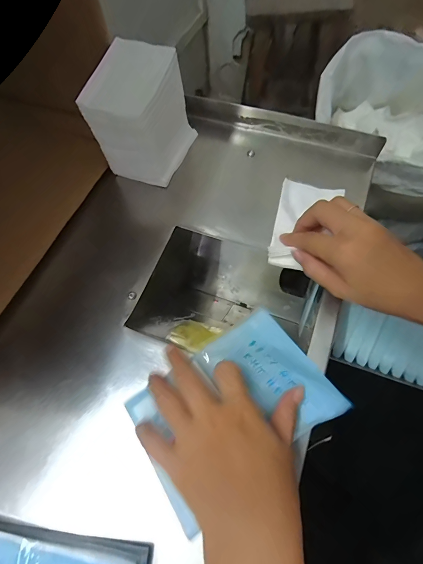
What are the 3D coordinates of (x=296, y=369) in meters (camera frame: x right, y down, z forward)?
(0.075, 0.077, 0.274)

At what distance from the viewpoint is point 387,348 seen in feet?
1.228

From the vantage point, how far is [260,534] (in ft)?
0.576

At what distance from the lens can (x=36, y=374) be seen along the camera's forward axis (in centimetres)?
29.4

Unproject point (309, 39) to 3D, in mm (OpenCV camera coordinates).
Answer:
(351, -867, 1109)

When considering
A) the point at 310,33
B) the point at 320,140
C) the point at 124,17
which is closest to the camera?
the point at 320,140

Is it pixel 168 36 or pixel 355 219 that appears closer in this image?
pixel 355 219

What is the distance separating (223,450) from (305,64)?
4.687 ft

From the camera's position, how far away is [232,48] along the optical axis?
130.8 centimetres

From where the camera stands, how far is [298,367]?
275mm

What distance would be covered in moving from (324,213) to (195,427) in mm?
208

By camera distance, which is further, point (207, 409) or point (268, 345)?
point (268, 345)

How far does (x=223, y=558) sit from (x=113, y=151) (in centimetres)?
36.5

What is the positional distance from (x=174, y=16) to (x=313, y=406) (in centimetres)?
158.8

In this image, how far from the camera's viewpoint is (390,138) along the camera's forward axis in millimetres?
709

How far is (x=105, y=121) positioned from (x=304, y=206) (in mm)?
224

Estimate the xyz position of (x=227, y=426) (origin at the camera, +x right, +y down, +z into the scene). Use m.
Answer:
(0.011, 0.100, 0.215)

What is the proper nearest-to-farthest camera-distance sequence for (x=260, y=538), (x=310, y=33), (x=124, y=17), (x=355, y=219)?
(x=260, y=538) → (x=355, y=219) → (x=310, y=33) → (x=124, y=17)

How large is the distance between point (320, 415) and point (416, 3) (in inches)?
62.86

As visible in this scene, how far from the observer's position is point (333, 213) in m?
0.273

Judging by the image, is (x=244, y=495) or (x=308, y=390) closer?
(x=244, y=495)

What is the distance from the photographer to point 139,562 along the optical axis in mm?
214

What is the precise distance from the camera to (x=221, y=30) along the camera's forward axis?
1.263m
